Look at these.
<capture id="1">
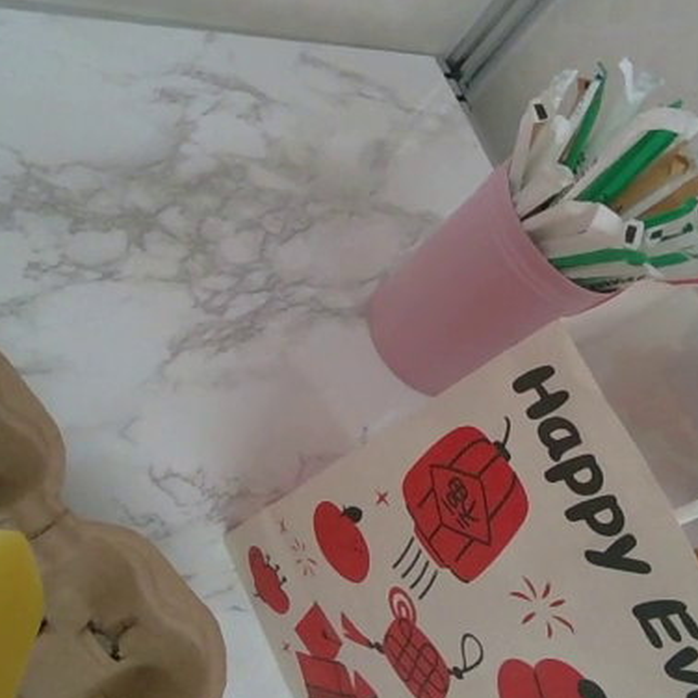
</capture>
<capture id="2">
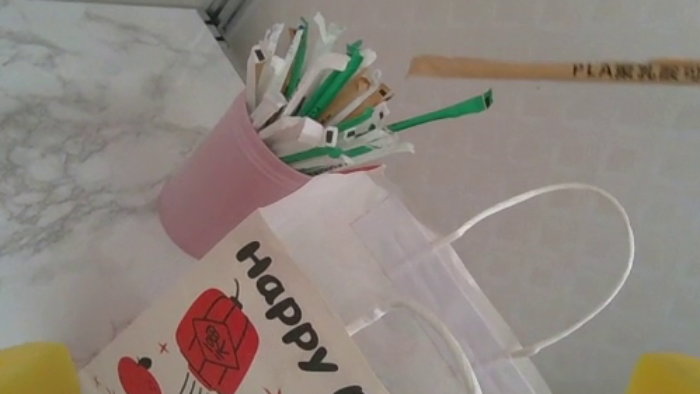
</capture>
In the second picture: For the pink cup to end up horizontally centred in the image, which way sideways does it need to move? Right.
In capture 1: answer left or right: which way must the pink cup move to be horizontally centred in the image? Left.
